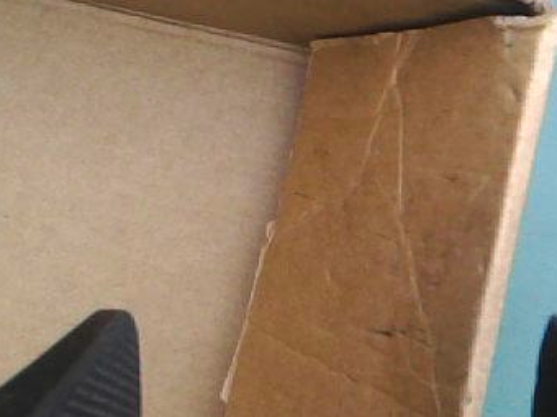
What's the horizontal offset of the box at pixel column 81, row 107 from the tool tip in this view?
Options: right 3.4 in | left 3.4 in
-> left 3.4 in
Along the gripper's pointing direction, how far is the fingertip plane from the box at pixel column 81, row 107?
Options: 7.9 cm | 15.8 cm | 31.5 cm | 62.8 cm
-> 15.8 cm
